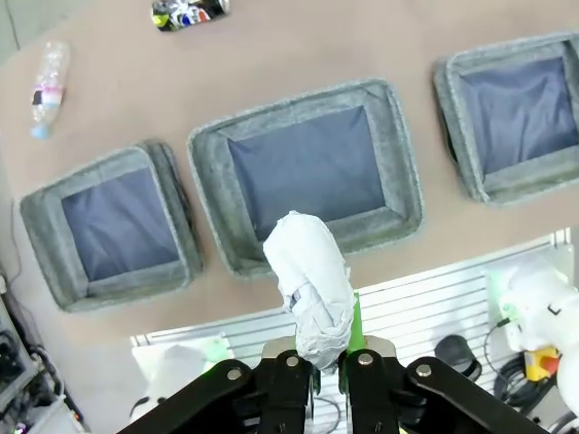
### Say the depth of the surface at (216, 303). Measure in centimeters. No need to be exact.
I'd estimate 62 centimeters.

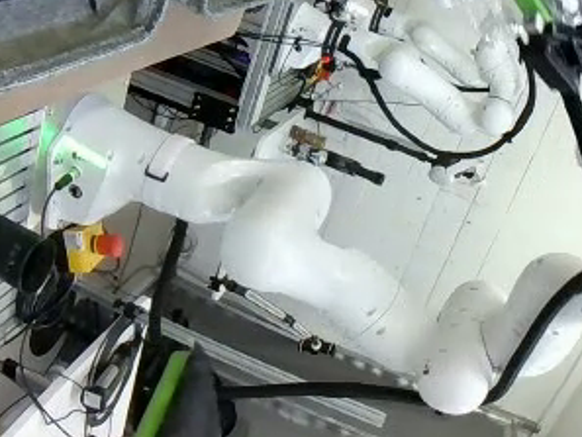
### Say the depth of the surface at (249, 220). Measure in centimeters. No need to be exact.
I'd estimate 91 centimeters.

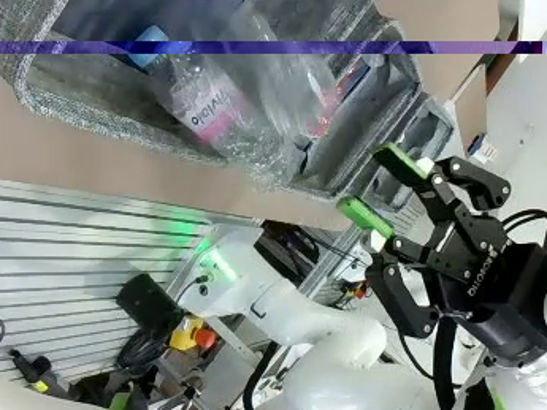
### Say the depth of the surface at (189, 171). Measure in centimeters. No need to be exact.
I'd estimate 63 centimeters.

